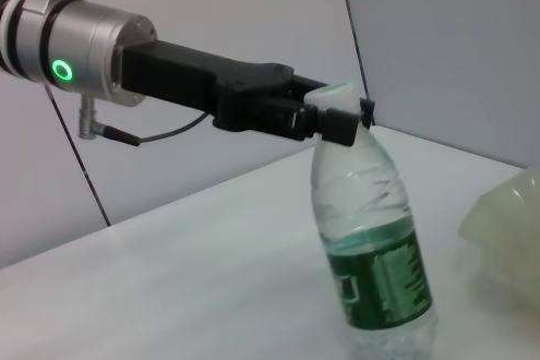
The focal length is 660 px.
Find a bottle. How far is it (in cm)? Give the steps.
Pixel: (359, 193)
Edges: (329, 261), (417, 240)
Size in pixels = √((417 - 329)² + (261 - 240)²) = 90 px
Real size ≈ 6.1 cm
Distance = focal length × real size / size in pixels = 660 × 6.1 / 90 = 44.7 cm
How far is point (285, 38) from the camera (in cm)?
88.9
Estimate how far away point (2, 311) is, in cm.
69.8
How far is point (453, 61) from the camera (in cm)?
75.7
